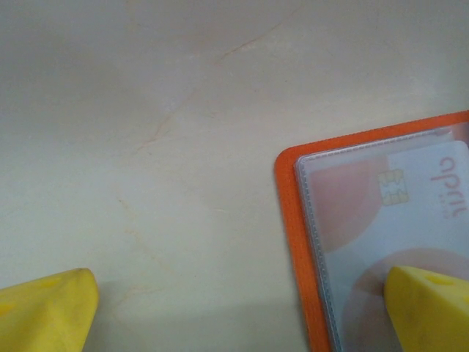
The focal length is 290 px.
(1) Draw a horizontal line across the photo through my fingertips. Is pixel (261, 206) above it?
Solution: yes
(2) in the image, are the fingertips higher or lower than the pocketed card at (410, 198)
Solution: lower
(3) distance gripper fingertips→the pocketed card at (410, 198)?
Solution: 6.7 cm
